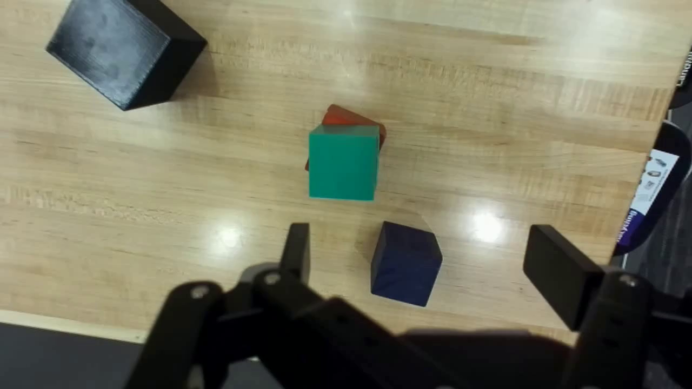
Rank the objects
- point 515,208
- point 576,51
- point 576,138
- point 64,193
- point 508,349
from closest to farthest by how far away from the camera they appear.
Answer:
1. point 508,349
2. point 576,51
3. point 576,138
4. point 515,208
5. point 64,193

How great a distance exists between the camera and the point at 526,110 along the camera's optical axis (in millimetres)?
336

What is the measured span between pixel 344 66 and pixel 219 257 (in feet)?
0.74

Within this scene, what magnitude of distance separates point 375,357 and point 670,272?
1435mm

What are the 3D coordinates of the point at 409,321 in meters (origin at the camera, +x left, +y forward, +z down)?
(-0.065, 0.416, 0.133)

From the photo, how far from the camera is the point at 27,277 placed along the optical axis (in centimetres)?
42.7

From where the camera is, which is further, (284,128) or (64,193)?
(64,193)

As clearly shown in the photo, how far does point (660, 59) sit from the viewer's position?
0.32 metres

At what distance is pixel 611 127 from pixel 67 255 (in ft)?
1.76

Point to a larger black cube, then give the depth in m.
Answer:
[119,48], 0.275 m

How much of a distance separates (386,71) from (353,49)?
0.03 metres

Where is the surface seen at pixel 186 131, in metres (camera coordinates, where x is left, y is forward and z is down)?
(0.147, 0.364, -0.059)

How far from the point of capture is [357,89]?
1.117ft

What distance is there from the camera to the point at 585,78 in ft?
1.06

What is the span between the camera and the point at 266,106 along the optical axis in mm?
351

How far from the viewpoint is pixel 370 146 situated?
10.44 inches

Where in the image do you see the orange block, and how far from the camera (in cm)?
(346,115), 33.5 cm

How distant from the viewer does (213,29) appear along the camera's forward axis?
0.33 metres

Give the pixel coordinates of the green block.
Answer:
(344, 166)

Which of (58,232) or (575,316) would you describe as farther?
(58,232)
